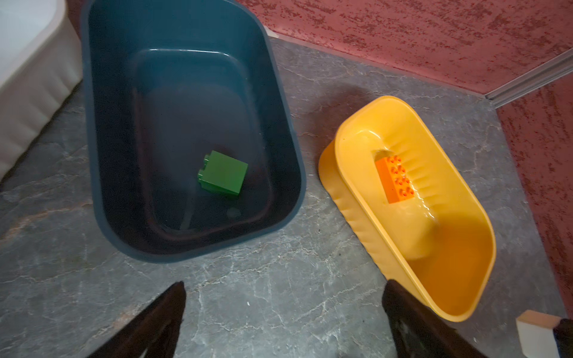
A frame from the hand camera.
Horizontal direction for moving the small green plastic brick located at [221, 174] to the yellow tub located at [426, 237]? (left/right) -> Right
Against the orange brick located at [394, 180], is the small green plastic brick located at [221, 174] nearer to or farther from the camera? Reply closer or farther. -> Closer
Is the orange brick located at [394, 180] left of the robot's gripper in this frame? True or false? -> False
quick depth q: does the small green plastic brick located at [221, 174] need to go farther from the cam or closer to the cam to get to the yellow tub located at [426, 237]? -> Farther
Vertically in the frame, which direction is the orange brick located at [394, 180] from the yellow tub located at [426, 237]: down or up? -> Up
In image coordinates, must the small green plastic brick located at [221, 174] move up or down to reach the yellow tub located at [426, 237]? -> Down
